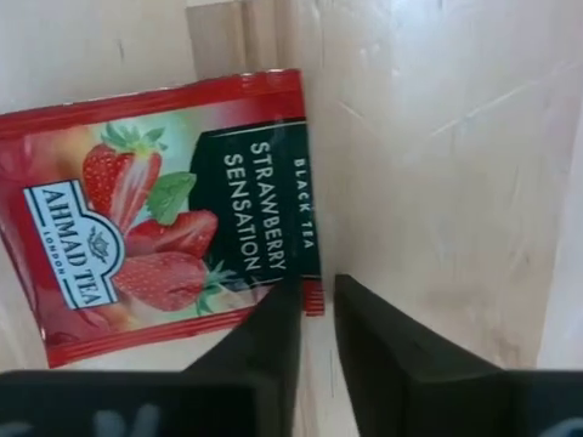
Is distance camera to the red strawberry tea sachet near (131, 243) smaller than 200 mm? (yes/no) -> yes
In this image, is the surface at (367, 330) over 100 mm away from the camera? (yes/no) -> no
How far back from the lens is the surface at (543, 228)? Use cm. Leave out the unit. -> 9.8
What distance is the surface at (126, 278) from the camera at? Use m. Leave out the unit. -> 0.089
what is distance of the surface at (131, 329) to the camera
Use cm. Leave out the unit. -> 9.4
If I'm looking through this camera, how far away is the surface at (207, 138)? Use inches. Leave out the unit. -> 3.2
